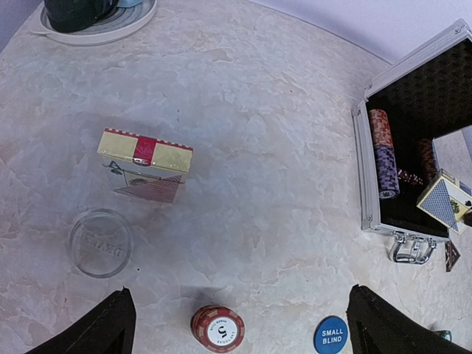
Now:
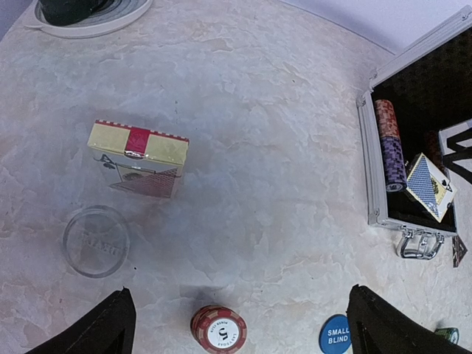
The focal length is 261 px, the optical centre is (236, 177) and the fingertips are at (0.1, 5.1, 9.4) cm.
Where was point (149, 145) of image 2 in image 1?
[156, 153]
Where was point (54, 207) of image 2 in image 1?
[61, 210]
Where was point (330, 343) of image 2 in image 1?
[324, 343]
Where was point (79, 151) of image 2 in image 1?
[84, 156]
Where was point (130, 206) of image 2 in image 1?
[134, 209]
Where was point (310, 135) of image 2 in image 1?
[306, 143]
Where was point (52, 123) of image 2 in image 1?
[58, 128]
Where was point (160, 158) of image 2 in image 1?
[166, 165]
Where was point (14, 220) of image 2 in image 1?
[20, 222]
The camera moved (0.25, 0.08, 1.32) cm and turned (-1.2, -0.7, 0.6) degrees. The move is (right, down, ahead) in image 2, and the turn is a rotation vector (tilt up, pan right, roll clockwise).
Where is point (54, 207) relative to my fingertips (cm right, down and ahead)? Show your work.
Match in image 1: (61, 210)
Lens distortion: too large to triangulate
Depth ≈ 20.1 cm
Right of the camera ≈ -16.9 cm
Down from the camera ≈ 2.8 cm
From the fingertips = (right, down, depth) - fingertips = (-16.9, 2.8, 20.1) - (0.1, 5.1, 9.4) = (-17.0, -2.3, 10.7) cm
Between the fingers? no
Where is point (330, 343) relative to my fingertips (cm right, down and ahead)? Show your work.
Match in image 1: (324, 343)
Lens distortion: too large to triangulate
Depth ≈ 23.0 cm
Right of the camera ≈ 10.2 cm
Down from the camera ≈ 17.9 cm
From the fingertips = (right, down, depth) - fingertips = (10.2, 17.9, 23.0) - (0.1, 5.1, 9.4) = (10.1, 12.8, 13.6) cm
Between the fingers? no
